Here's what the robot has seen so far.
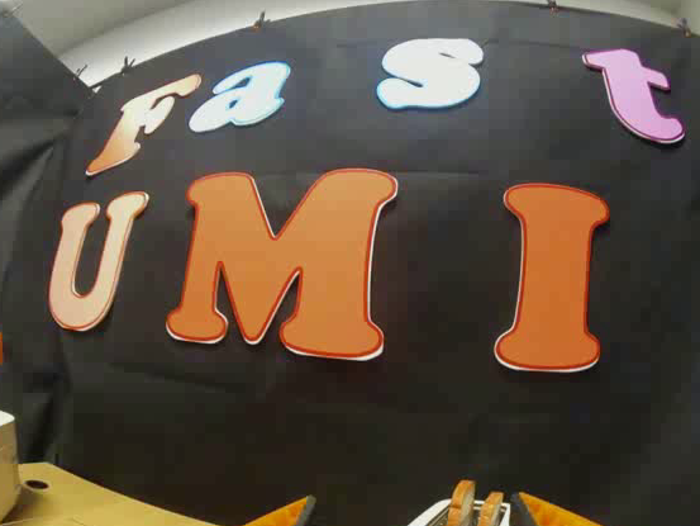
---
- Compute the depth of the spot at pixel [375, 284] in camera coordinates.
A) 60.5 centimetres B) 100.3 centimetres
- A) 60.5 centimetres
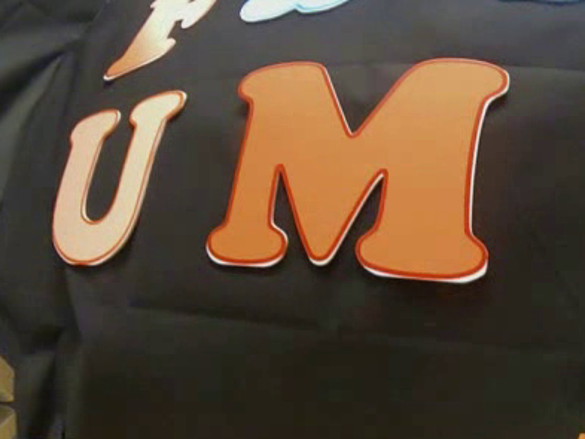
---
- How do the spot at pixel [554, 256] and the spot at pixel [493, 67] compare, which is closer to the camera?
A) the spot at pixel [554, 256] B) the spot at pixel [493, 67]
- A) the spot at pixel [554, 256]
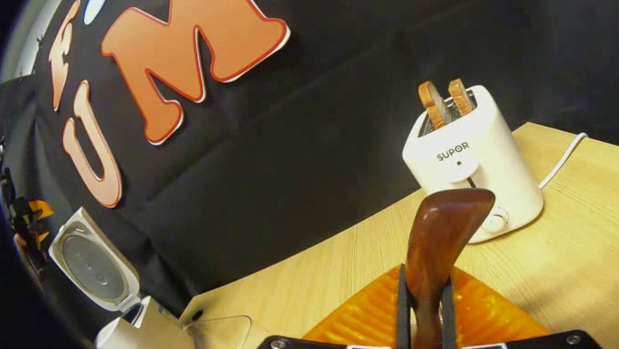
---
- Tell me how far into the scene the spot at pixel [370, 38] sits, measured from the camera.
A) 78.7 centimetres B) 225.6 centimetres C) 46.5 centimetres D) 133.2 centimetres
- C) 46.5 centimetres
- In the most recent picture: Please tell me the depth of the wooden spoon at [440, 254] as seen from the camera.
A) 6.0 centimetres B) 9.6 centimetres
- B) 9.6 centimetres
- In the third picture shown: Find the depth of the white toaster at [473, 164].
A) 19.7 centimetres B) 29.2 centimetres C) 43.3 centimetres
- B) 29.2 centimetres
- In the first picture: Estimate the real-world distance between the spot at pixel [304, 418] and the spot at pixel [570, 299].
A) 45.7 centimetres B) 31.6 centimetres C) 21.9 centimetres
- A) 45.7 centimetres
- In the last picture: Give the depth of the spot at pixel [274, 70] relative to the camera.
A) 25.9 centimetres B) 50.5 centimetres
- B) 50.5 centimetres
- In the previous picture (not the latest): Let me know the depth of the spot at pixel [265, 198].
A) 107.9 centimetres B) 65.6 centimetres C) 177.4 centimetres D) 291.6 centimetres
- B) 65.6 centimetres
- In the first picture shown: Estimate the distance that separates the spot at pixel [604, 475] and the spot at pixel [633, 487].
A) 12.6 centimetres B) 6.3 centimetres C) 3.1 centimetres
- B) 6.3 centimetres
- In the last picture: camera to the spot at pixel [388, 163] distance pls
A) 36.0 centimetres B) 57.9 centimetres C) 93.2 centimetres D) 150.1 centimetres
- B) 57.9 centimetres
